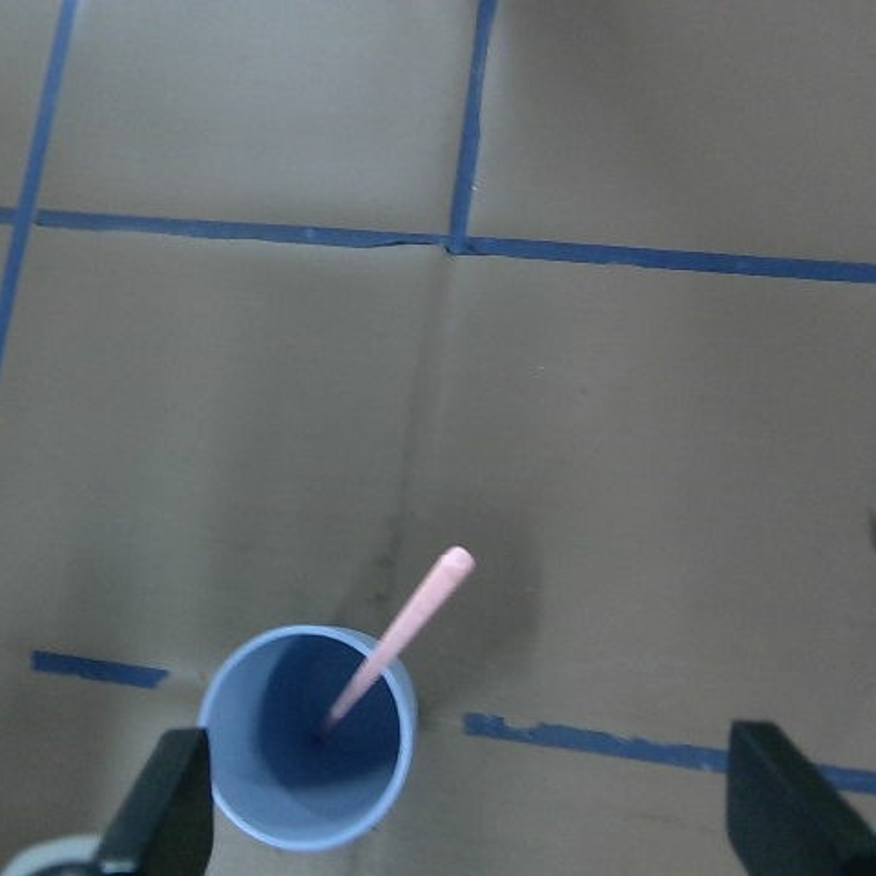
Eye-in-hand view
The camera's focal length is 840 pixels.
planar gripper move to the cup (centimetres; use signs: + is right and down): [-5.2, 10.8]
remaining fingertip advance to the cup (centimetres): 18.5
